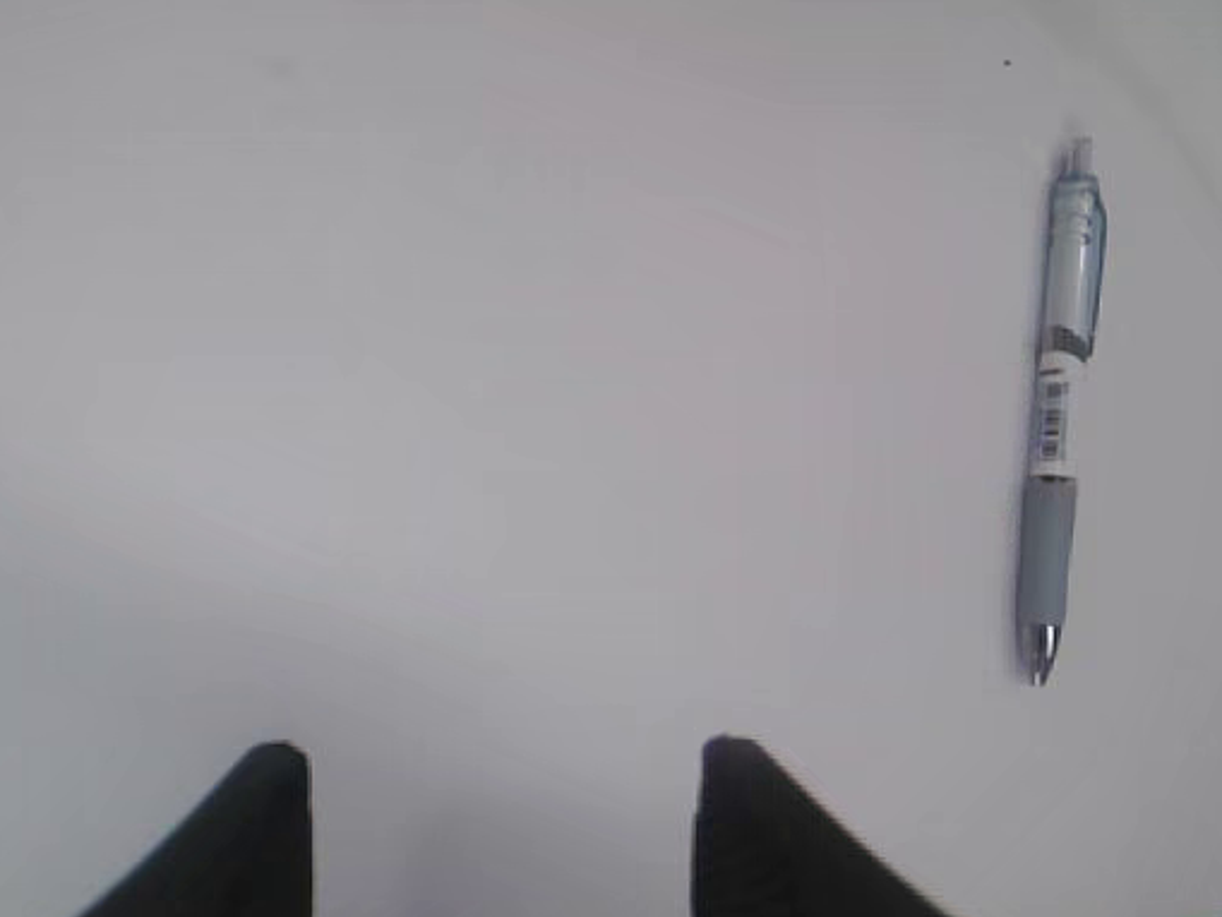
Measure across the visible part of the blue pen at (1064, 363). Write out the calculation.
Real span ≈ 14.8 cm
Endpoints: (1036, 682), (1085, 140)
Span in pixels = √((1085 − 1036)² + (682 − 140)²) = 544 px
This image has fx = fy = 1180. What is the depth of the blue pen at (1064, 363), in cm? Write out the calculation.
Depth = focal length × real span ÷ span in pixels = 1180 × 14.8 ÷ 544 = 32.1 cm
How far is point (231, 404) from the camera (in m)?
0.29
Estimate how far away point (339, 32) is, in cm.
30.3
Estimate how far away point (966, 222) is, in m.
0.32
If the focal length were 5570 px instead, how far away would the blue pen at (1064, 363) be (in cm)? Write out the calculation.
Depth = focal length × real span ÷ span in pixels = 5570 × 14.8 ÷ 544 = 151.5 cm
